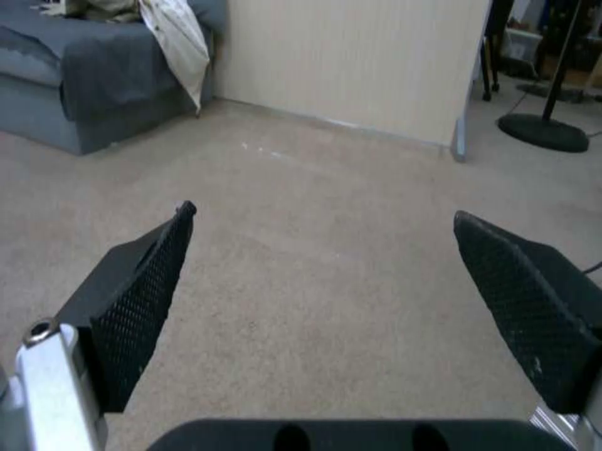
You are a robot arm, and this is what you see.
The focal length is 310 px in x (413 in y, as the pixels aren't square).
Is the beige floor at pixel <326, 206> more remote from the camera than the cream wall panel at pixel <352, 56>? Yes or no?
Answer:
no
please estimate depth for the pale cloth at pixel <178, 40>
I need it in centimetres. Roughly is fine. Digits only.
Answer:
114
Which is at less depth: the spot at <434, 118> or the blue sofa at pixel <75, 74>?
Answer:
blue sofa at pixel <75, 74>
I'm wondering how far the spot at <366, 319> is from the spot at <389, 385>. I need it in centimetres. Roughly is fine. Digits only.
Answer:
11
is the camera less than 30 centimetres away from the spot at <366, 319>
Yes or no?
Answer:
no
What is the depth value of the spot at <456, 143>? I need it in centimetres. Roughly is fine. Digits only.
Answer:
120
